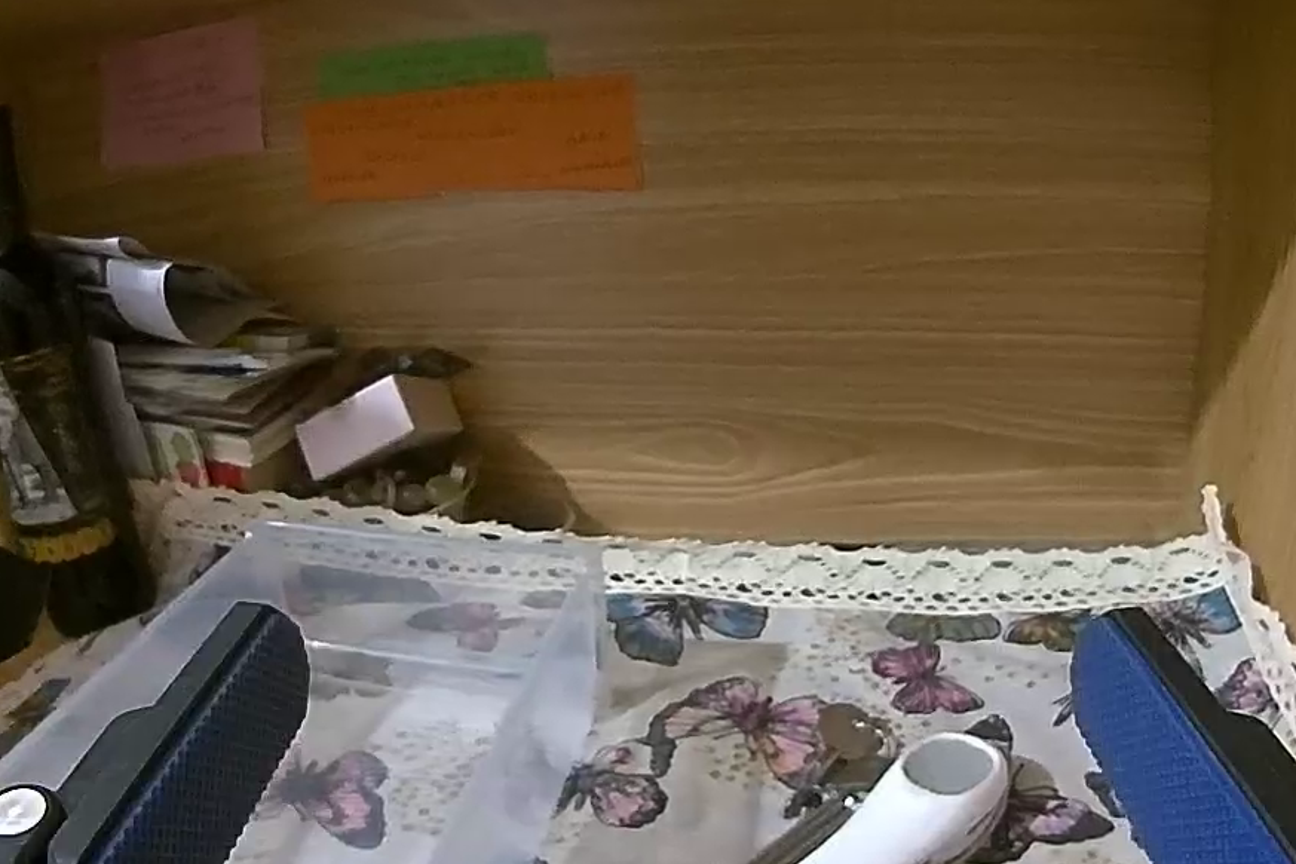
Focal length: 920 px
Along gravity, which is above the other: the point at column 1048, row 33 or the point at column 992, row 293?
The point at column 1048, row 33

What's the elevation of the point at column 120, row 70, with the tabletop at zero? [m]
Around 0.300 metres

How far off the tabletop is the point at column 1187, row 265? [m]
Around 0.155 metres

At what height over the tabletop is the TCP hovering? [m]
Around 0.174 metres

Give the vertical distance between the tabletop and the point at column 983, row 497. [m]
Around 0.018 metres

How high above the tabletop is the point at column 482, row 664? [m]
Around 0.000 metres

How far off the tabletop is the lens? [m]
Around 0.248 metres

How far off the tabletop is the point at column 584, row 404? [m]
Around 0.070 metres

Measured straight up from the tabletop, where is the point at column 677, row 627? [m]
Around 0.000 metres

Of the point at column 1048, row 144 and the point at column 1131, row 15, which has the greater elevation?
The point at column 1131, row 15

